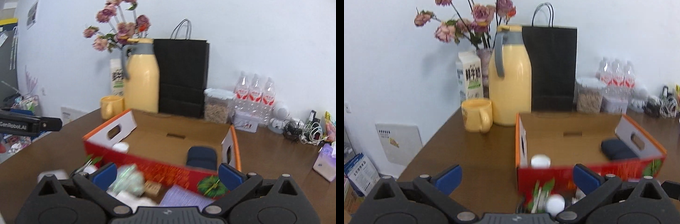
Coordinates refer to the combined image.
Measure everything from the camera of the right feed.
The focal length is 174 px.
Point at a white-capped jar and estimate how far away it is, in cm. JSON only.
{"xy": [541, 161], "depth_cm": 36.4}
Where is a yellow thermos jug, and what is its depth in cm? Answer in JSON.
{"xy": [509, 83], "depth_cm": 50.4}
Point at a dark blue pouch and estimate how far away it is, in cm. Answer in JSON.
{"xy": [618, 149], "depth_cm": 37.6}
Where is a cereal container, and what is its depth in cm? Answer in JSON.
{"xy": [590, 96], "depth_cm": 62.4}
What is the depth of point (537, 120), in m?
0.48
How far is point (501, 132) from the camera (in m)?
0.52
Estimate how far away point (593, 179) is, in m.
0.10
